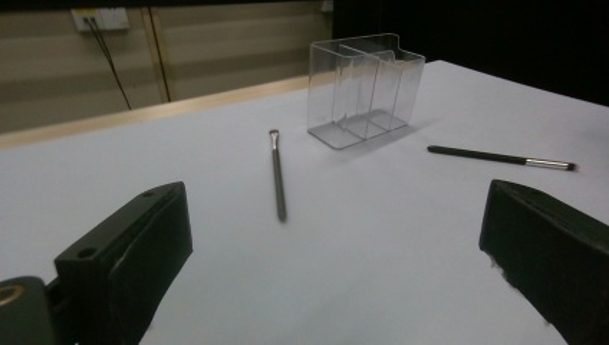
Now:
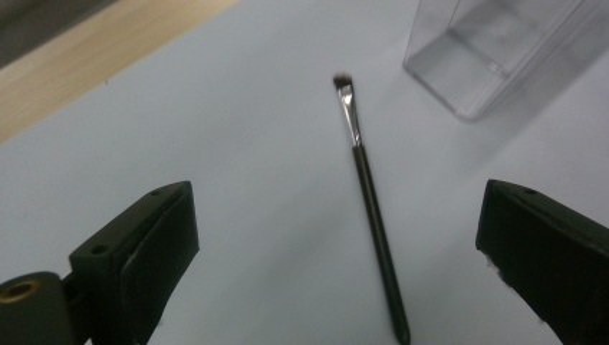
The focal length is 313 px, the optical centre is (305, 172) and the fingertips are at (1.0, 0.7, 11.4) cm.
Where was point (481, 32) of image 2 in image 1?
[351, 124]
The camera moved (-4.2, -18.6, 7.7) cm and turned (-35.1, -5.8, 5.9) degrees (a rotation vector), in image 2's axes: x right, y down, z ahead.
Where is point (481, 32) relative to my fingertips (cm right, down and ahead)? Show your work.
Same point in image 1: (351, 124)
Lens distortion: small
Corrected for the turn = (351, 124) rotated by (35.1, 5.8, -5.9) degrees = (389, -143)
Disparity in y = -143 - 32 = -175 px
Pixels from centre = -143 - 172 = -315 px
Depth = (focal length × move down - pixels from centre × move ahead) / disparity = (313 × (-18.6) - (-315) × 7.7) / (-175) = (-5821.8 - (-2425.5)) / (-175) = -3396.3 / (-175) = 19.4 cm
Right of the camera ≈ 11.1 cm
Down from the camera ≈ -8.8 cm
Offset = (right, down, depth) - fingertips = (11.1, -8.8, 19.4) - (1.0, 0.7, 11.4) = (10.1, -9.5, 8.0) cm
Would the fingertips close on that exact spot? no
